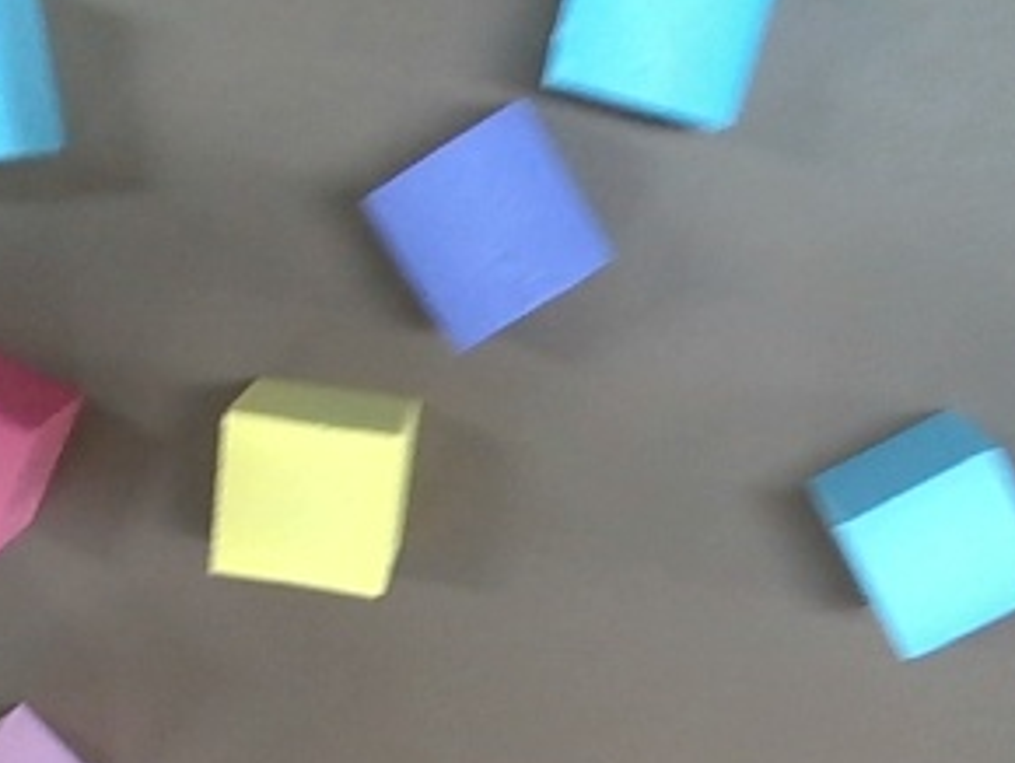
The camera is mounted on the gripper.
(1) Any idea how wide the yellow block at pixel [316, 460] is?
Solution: ~6.6cm
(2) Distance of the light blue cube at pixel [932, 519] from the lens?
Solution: ~47.6cm
